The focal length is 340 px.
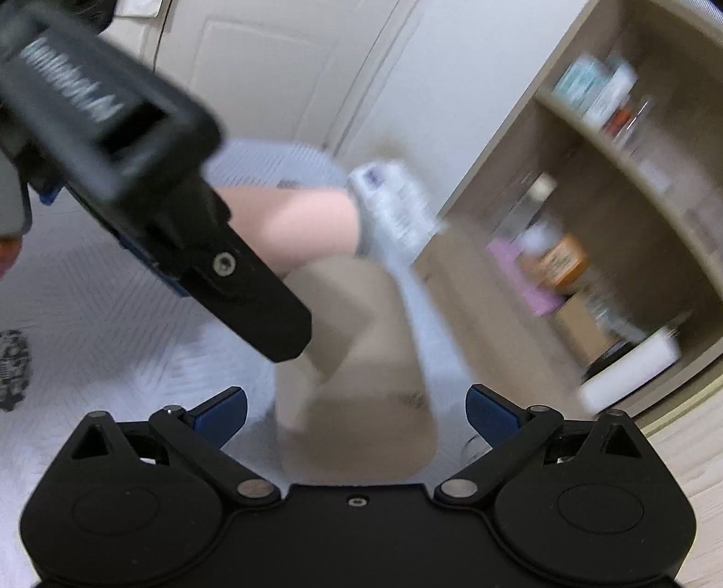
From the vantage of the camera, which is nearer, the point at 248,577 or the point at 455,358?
the point at 248,577

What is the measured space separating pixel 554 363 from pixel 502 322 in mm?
116

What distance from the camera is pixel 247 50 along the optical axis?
918 mm

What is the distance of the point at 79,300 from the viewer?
16.7 centimetres

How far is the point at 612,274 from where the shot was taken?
23.82 inches

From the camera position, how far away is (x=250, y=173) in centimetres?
31.9

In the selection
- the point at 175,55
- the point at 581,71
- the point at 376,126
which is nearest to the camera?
the point at 581,71

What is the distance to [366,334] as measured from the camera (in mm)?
150

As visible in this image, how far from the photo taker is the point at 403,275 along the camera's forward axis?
1.033 feet

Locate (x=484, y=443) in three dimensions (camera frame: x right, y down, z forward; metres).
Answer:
(0.094, 0.112, 0.233)

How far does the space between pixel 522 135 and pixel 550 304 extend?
1.040 feet

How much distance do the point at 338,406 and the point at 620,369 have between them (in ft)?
1.734

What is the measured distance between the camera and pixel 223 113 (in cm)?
108.2

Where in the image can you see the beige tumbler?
(356, 384)

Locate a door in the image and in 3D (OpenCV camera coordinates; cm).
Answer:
(278, 60), at (-29.0, -84.2, 100.4)

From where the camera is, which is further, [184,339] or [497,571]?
[184,339]

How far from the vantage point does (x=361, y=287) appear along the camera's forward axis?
169mm

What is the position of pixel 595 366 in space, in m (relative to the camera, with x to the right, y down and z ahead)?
(0.426, 0.126, 0.512)

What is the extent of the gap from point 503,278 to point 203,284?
59.1 cm
